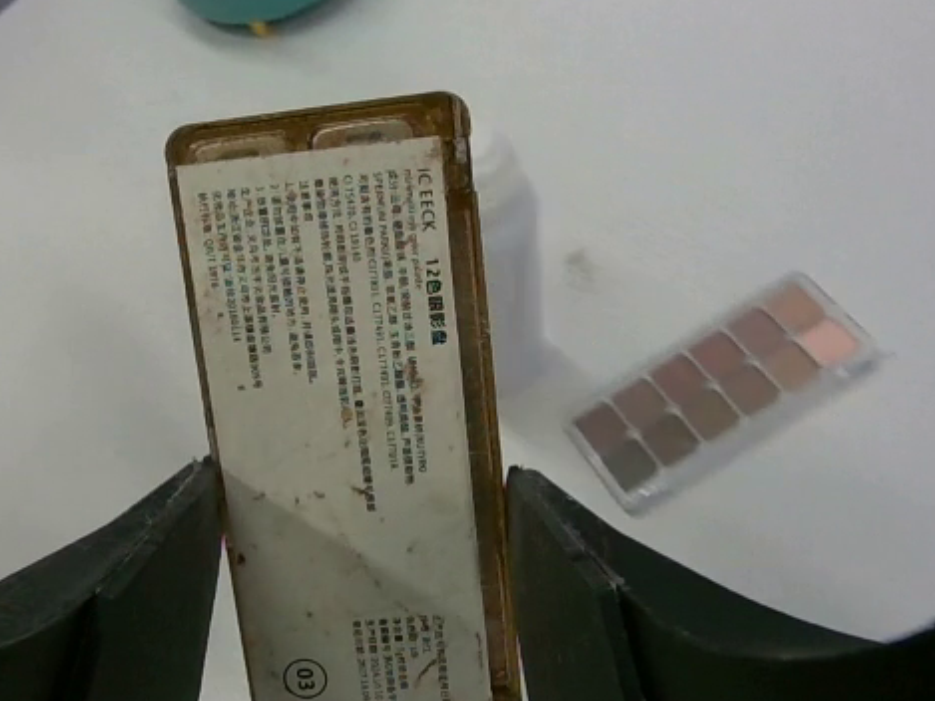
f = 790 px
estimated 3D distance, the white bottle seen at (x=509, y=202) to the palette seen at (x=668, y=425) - 14.6 centimetres
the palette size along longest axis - 13.2 centimetres
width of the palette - 5.3 centimetres
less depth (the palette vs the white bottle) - The white bottle
